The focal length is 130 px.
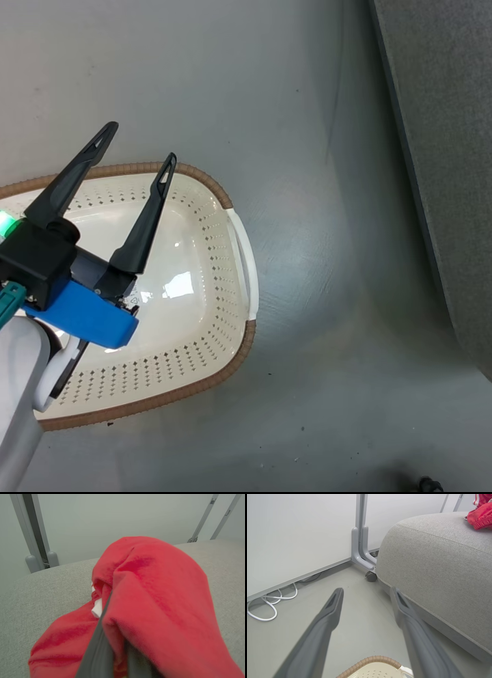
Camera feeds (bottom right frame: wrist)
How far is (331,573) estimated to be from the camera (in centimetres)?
70.6

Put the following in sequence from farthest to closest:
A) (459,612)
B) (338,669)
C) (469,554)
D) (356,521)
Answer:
(356,521) > (338,669) > (459,612) > (469,554)

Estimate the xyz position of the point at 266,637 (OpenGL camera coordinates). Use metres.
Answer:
(-0.346, -0.174, -0.413)

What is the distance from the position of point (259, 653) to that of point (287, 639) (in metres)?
0.082

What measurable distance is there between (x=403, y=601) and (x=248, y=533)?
0.490 meters

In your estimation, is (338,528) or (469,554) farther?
(338,528)

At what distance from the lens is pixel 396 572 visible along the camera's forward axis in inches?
17.27

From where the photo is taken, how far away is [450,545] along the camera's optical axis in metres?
0.305

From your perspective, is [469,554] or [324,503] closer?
[469,554]

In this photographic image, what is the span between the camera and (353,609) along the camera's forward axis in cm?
53.7

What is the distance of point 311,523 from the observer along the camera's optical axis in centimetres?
46.3

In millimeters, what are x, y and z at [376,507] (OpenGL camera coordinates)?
(40, 430, -658)

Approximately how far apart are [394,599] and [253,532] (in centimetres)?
48.2

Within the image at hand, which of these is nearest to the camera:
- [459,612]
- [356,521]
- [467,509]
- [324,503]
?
[459,612]

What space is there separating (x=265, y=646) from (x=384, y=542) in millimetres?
530

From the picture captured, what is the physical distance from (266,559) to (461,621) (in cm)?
64.3

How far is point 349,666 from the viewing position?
37.5 cm

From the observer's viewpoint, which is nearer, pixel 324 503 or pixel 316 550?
pixel 324 503

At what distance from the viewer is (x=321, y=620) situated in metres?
0.075

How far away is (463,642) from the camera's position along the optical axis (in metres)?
0.368

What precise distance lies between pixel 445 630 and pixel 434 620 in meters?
0.044

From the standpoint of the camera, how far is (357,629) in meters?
0.468

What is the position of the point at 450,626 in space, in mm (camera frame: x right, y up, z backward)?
(242, -120, -367)
